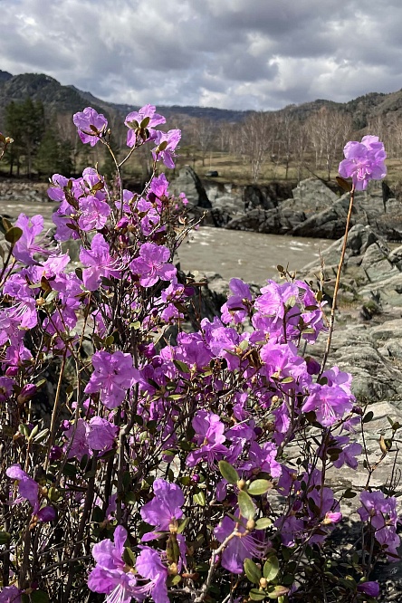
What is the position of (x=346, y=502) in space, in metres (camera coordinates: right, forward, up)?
(0.66, 2.18, -0.92)

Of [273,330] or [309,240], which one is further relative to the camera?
[309,240]

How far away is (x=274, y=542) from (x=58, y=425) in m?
0.82

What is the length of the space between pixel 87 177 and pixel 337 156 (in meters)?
57.6

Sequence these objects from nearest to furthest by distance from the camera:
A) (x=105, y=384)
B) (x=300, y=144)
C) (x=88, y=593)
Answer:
(x=105, y=384) → (x=88, y=593) → (x=300, y=144)

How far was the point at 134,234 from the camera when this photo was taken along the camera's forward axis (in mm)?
1612

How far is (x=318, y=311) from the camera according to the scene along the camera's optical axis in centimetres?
139

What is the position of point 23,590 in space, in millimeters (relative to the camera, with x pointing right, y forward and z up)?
(-423, 1136, -688)

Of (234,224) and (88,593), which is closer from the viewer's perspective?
(88,593)

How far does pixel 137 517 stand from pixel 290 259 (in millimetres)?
21138

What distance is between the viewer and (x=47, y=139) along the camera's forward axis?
1843 inches

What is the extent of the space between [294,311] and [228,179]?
50307mm

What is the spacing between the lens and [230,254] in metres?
21.7

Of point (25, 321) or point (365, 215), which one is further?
point (365, 215)

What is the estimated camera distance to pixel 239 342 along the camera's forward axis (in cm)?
138

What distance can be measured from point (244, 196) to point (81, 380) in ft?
131

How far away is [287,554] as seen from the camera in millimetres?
1206

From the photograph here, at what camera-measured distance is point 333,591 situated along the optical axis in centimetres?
157

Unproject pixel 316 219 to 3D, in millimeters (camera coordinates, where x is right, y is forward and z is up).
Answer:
(7400, 30609, 5253)

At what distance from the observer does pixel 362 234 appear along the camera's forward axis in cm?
1555

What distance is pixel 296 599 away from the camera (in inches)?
61.1

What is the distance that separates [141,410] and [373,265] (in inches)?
482

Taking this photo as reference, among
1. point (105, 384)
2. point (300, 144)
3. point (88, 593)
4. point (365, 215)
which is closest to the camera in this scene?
point (105, 384)
